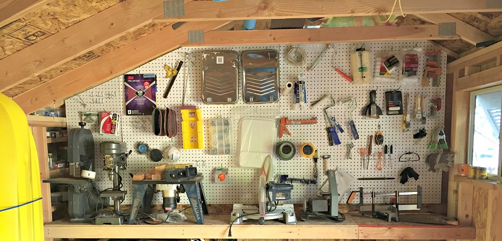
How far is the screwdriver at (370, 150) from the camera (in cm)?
223.4
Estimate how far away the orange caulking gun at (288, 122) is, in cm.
222.7
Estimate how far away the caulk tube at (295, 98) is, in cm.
223.4
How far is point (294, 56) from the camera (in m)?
2.219
